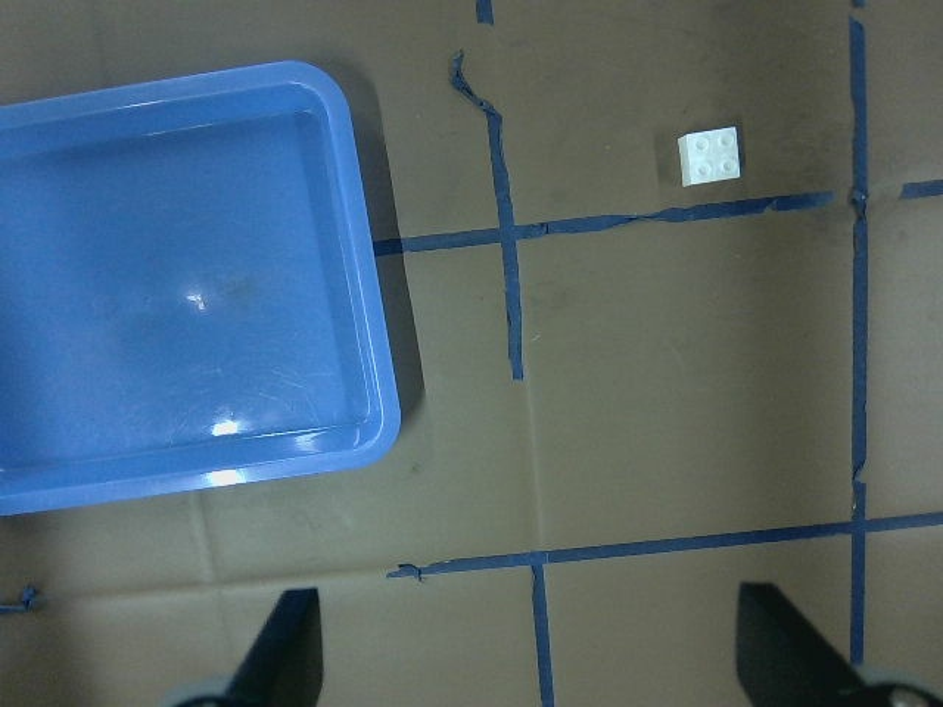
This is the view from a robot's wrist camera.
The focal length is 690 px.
Question: Measured only along the gripper's pointing direction, how far away from the fingertips is the white block located at (709, 153)?
Answer: Roughly 11.5 inches

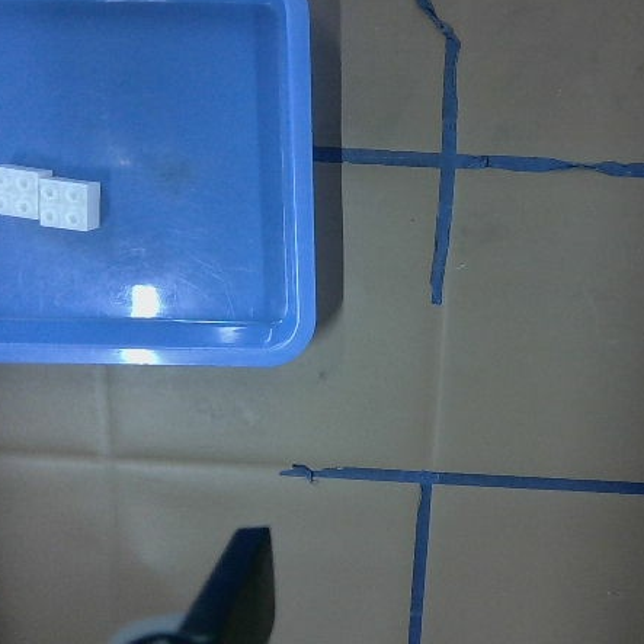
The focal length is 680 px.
Question: Measured only along the gripper's pointing direction, how far away from the fingertips is the white block located at (67, 199)?
Answer: Roughly 11.9 inches

